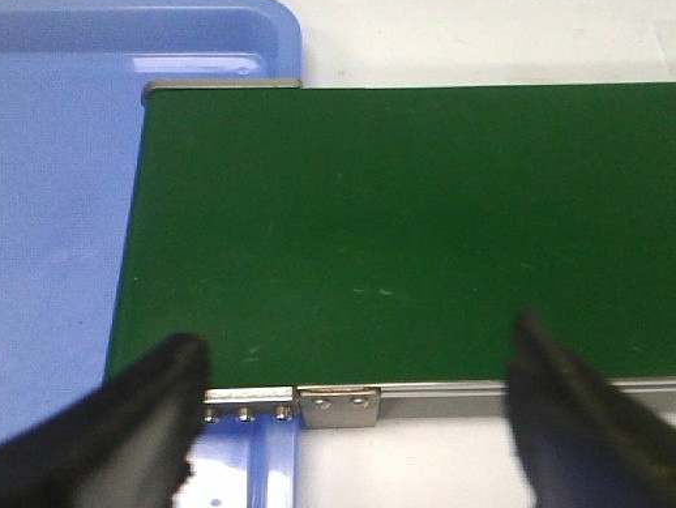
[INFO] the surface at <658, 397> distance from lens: 299 millimetres
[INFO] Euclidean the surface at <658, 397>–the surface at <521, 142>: 136 millimetres
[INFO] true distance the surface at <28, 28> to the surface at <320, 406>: 302 millimetres
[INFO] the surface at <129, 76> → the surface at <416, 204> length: 220 millimetres
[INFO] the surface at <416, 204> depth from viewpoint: 291 millimetres
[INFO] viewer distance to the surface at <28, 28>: 400 millimetres
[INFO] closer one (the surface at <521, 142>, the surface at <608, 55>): The surface at <521, 142>
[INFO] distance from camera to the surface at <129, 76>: 405 millimetres
